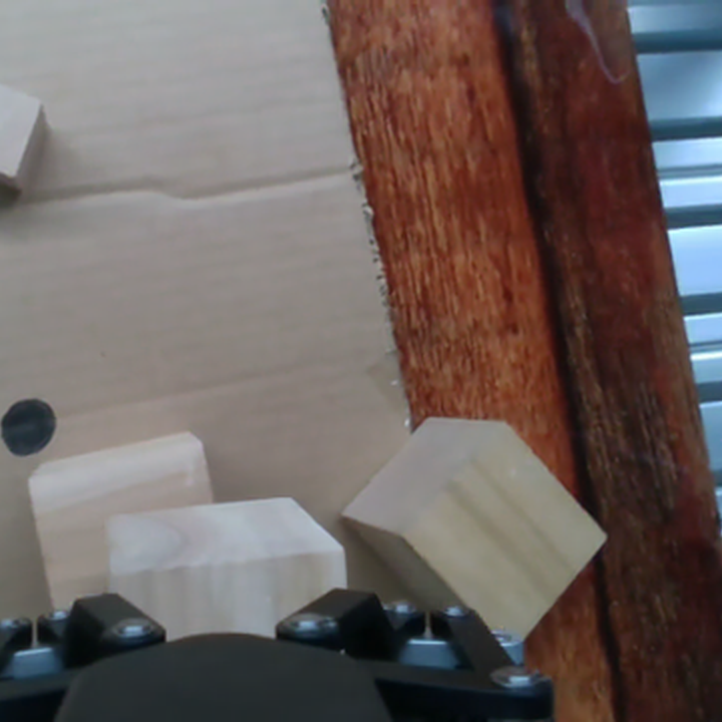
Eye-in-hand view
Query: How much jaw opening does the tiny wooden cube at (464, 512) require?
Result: 3.1 inches
